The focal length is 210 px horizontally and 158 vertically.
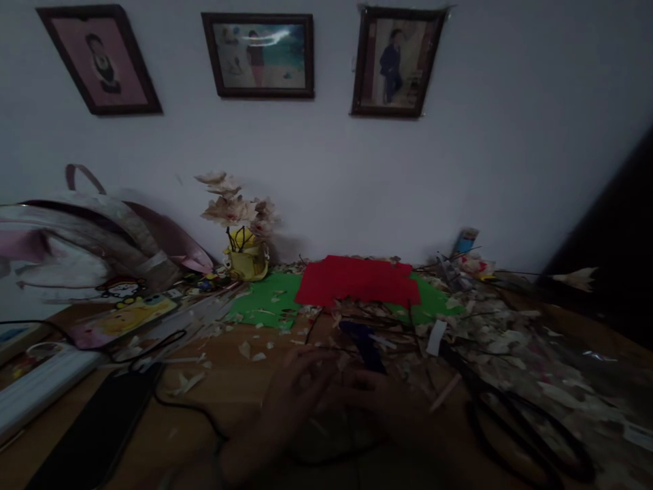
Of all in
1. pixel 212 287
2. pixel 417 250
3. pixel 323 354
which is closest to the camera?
pixel 323 354

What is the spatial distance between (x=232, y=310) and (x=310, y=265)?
9.39 inches

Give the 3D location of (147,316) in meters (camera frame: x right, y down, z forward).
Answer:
(-0.366, 0.195, 0.433)

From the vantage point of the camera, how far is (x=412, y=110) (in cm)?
46.5

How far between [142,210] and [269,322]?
1.810ft

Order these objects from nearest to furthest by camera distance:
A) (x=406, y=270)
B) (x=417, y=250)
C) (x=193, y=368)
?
(x=193, y=368)
(x=406, y=270)
(x=417, y=250)

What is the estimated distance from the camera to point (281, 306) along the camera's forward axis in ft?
1.62

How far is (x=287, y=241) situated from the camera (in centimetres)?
66.7

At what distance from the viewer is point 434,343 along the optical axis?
389 mm

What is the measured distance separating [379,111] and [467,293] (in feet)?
2.06

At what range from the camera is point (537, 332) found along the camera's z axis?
0.43 meters

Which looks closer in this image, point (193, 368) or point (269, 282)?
point (193, 368)

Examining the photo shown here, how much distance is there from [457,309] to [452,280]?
0.12 m

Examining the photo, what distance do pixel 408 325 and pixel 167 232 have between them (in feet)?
2.38

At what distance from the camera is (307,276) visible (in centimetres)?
57.1

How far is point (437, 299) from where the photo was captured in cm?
52.1

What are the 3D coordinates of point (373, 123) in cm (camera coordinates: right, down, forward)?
(11.0, -38.3, 50.3)

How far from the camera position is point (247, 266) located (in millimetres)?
572

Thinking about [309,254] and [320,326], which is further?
[309,254]

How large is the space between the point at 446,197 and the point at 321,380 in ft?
2.09

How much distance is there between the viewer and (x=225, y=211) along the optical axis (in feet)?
1.16

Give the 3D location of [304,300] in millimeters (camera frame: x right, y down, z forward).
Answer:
(-53, 178, 508)

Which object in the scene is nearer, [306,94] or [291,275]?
[306,94]
